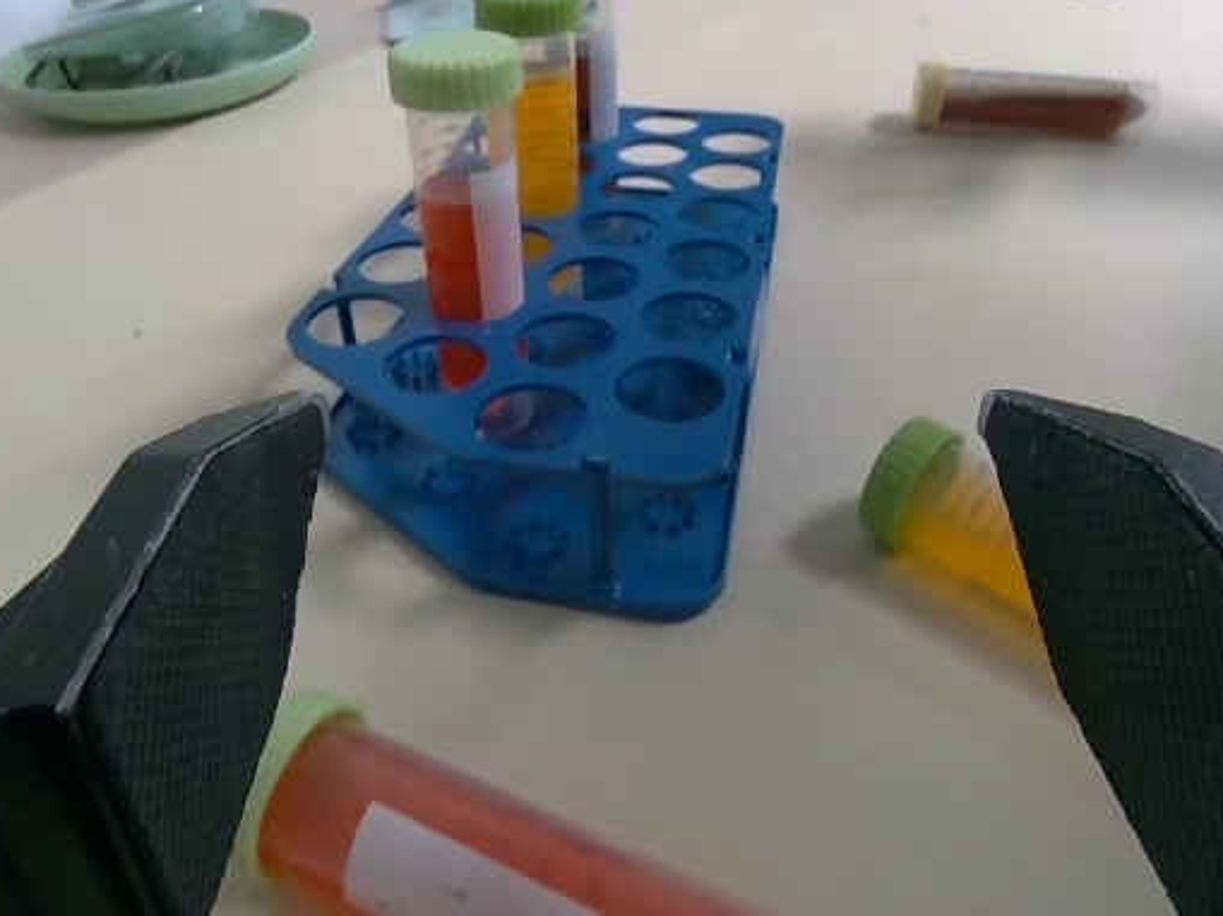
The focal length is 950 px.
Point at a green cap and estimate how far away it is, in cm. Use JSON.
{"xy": [457, 73], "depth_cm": 22.9}
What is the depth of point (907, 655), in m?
0.22
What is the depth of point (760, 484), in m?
0.27
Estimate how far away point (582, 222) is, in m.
0.32
